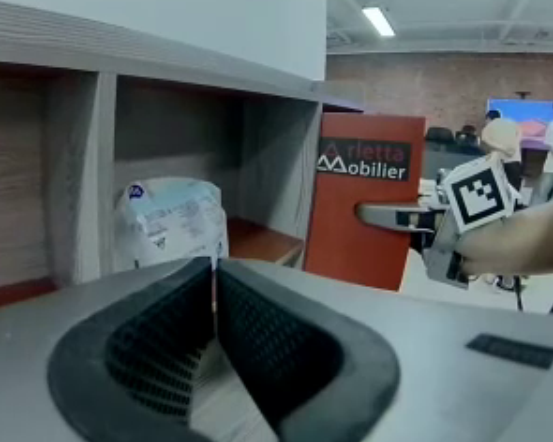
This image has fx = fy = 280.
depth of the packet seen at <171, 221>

Around 28.0 cm.

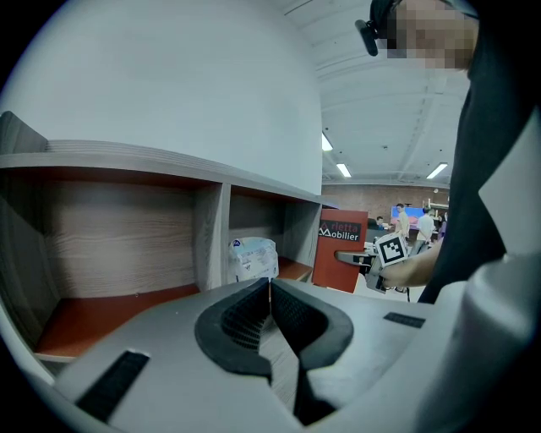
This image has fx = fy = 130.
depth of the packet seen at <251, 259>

Around 26.4 cm.

